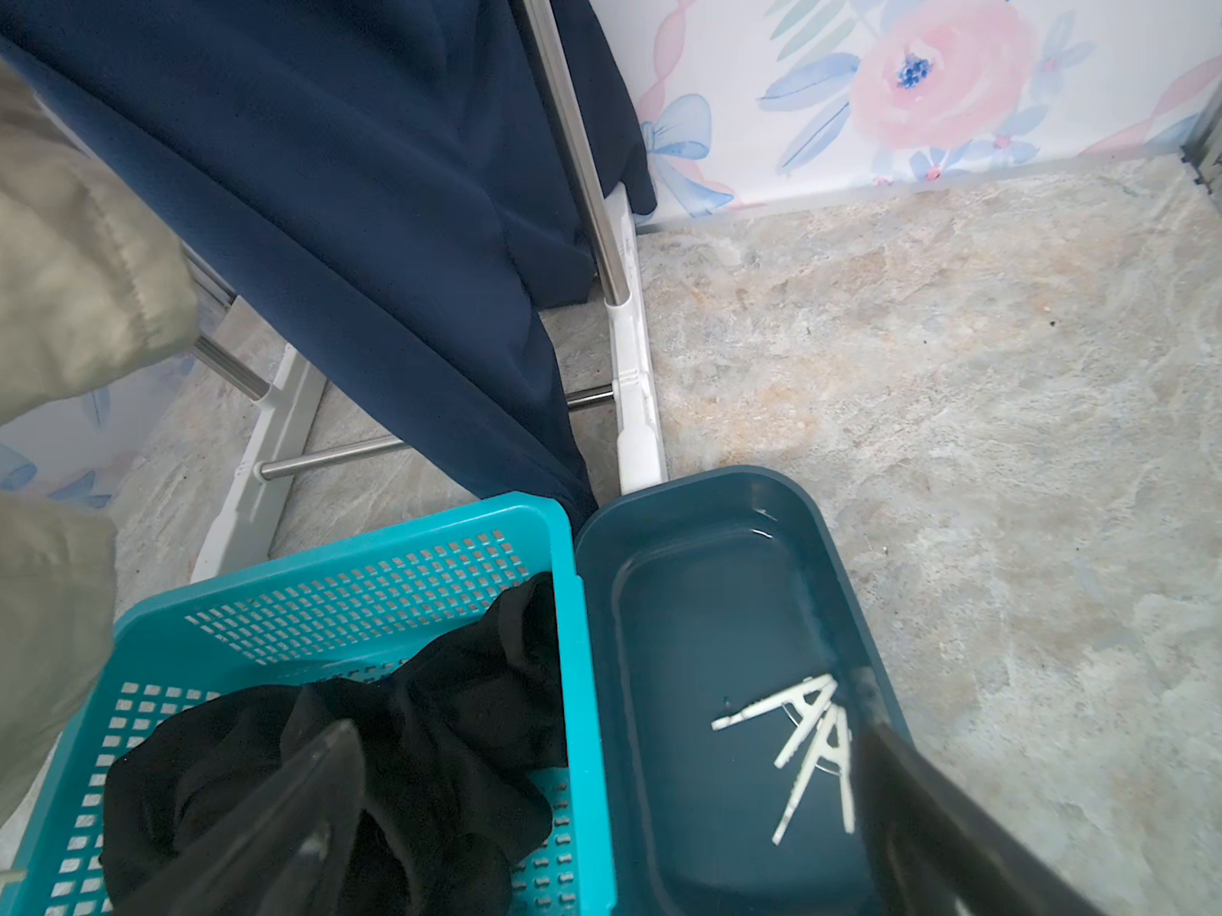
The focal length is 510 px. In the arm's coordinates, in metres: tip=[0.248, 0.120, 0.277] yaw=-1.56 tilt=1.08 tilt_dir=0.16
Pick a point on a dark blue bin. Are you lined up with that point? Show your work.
Dark blue bin: pixel (719, 598)
Spot straight below the gripper: (738, 808)
Gap right in the picture ≈ 0.002 m
Gap up in the picture ≈ 0.118 m
Picture right, in the arm's axes = (cos(yaw), sin(yaw)) = (cos(-1.56), sin(-1.56)) = (0.011, -1.000)
Picture up, in the arm's axes = (-sin(yaw), cos(yaw)) = (1.000, 0.011)
Move = gap right × picture right + gap up × picture up = 0.002 × (0.011, -1.000) + 0.118 × (1.000, 0.011) = (0.118, -0.001) m
Goal = tip + move = (0.248, 0.120) + (0.118, -0.001) = (0.366, 0.119) m
Length of the move = √(0.118² + (-0.001)²) = 0.118 m
Lined up (within 0.02 m)? 0.118 ≥ 0.02, so no
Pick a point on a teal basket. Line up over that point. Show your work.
Teal basket: pixel (337, 610)
Spot straight below the gripper: (738, 808)
Gap right in the picture ≈ -0.275 m
Gap up in the picture ≈ 0.116 m
Picture right, in the arm's axes = (cos(yaw), sin(yaw)) = (cos(-1.56), sin(-1.56)) = (0.011, -1.000)
Picture up, in the arm's axes = (-sin(yaw), cos(yaw)) = (1.000, 0.011)
Move = gap right × picture right + gap up × picture up = -0.275 × (0.011, -1.000) + 0.116 × (1.000, 0.011) = (0.113, 0.276) m
Goal = tip + move = (0.248, 0.120) + (0.113, 0.276) = (0.361, 0.396) m
Length of the move = √(0.113² + 0.276²) = 0.298 m
Lined up already (within 0.02 m)? 0.298 ≥ 0.02, so no
